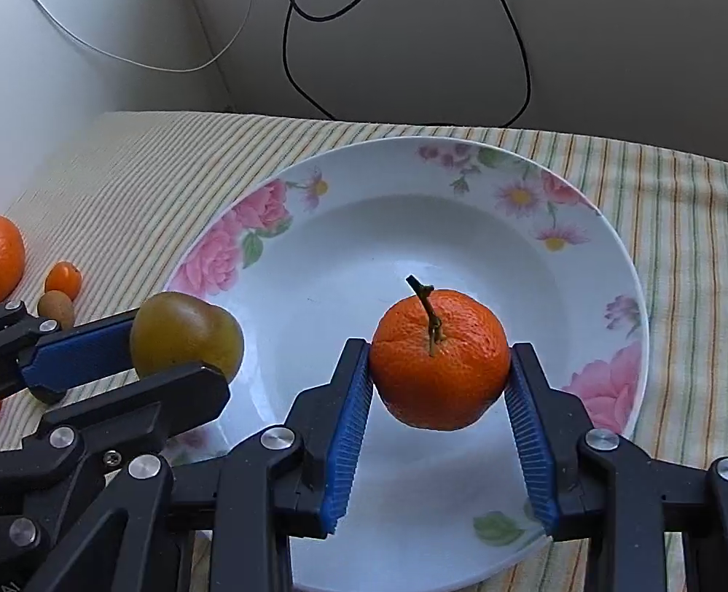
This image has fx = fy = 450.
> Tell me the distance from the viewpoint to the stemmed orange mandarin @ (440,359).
Around 0.104 m.
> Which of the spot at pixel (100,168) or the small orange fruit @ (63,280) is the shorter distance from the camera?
The small orange fruit @ (63,280).
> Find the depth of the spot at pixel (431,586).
Around 0.094 m.
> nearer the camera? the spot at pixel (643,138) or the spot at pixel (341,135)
The spot at pixel (341,135).
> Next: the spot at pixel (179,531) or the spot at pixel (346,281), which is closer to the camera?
The spot at pixel (179,531).
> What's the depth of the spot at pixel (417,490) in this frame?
Around 0.131 m.
